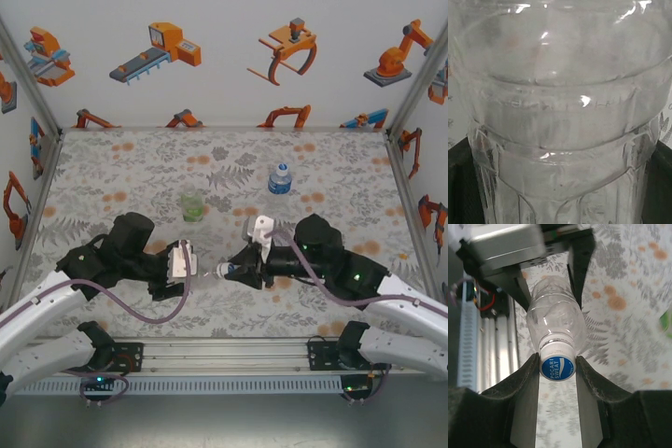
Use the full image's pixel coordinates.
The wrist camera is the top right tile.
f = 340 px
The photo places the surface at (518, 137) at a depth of 92 mm.
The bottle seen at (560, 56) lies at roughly 84 mm from the camera.
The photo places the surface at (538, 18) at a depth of 82 mm.
